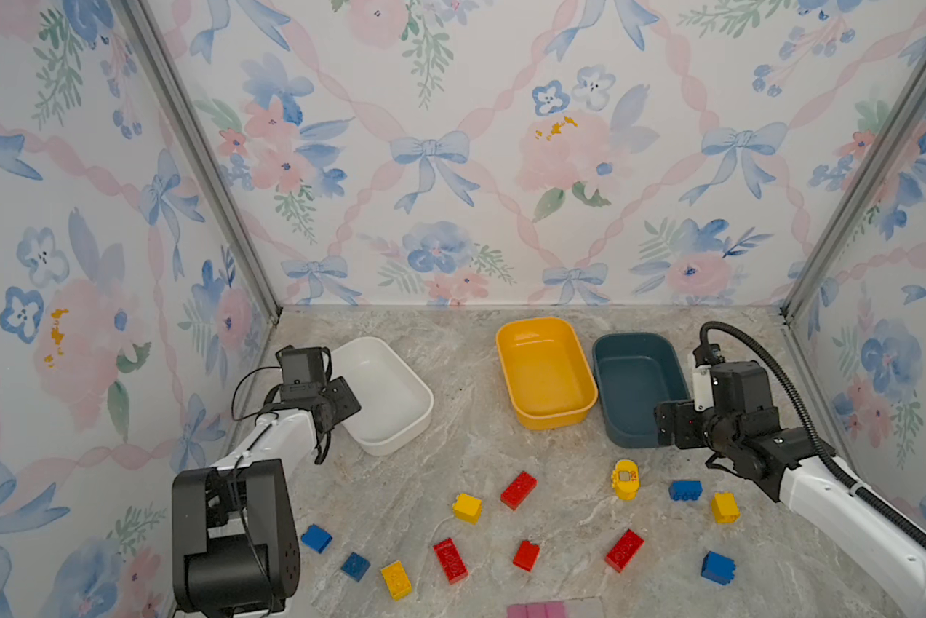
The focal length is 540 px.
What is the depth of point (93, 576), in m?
0.72
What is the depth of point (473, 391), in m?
1.09
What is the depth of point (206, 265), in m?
1.01
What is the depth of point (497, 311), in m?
1.23
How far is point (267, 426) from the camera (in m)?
0.63
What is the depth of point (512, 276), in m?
1.21
